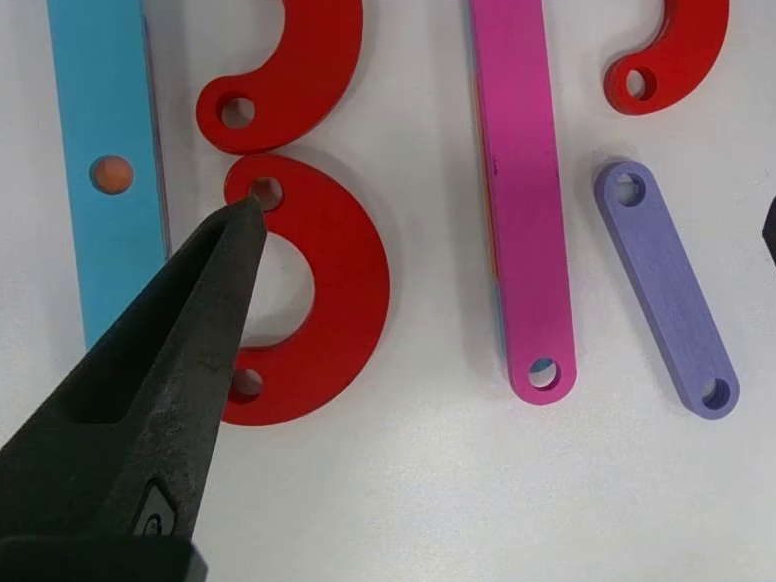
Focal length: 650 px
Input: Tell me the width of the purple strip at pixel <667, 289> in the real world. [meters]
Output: About 0.020 m.
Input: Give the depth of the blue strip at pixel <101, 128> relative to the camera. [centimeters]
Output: About 15.3 cm.
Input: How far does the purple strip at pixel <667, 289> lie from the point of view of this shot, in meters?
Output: About 0.197 m.
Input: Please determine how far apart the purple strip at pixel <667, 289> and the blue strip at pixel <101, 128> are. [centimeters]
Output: About 16.0 cm.
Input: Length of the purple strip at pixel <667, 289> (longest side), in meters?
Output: About 0.088 m.
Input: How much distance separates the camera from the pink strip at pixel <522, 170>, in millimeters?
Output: About 183 mm.
